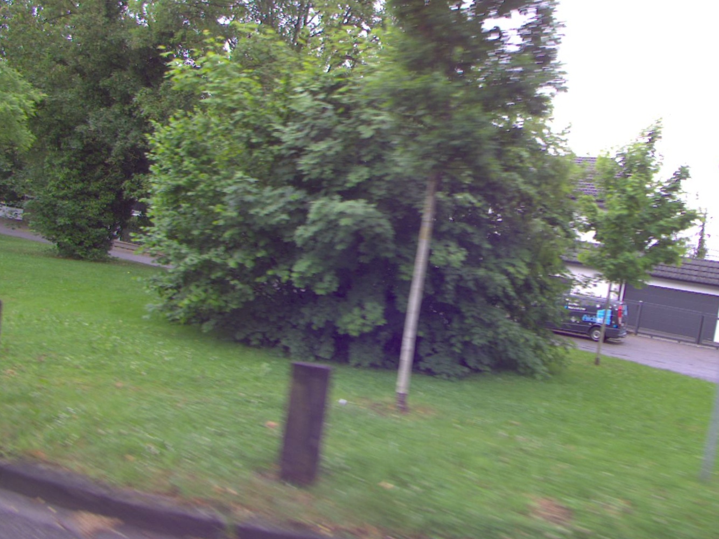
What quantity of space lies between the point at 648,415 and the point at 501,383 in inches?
93.0

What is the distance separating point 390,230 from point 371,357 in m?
2.26

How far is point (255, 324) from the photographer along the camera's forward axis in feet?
31.4

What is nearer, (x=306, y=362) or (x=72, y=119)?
(x=306, y=362)

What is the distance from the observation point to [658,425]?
7162 mm

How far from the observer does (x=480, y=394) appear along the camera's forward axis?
25.4 ft

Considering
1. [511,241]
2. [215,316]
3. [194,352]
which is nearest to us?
[194,352]

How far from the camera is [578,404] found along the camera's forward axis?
7976 mm

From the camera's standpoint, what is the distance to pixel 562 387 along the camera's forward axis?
31.4ft

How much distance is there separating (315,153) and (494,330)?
4.21 meters

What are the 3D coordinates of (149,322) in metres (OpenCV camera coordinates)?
(-4.03, 1.01, 10.92)

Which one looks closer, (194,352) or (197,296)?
(194,352)

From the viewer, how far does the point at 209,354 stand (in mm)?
8230

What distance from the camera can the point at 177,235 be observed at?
10185 millimetres

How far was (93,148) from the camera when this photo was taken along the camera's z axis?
1037 inches

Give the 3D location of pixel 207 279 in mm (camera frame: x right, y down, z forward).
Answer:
(-2491, 173, 9216)

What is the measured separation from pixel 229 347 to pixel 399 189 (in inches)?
150

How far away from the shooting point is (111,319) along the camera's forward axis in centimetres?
1065

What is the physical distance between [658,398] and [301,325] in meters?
6.95

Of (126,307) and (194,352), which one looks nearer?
(194,352)

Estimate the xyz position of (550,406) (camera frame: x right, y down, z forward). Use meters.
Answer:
(2.80, 1.94, 7.47)

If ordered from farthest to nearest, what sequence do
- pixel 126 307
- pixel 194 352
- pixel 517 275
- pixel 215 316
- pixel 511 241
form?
pixel 126 307
pixel 215 316
pixel 511 241
pixel 517 275
pixel 194 352

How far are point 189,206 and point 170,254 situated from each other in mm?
2046
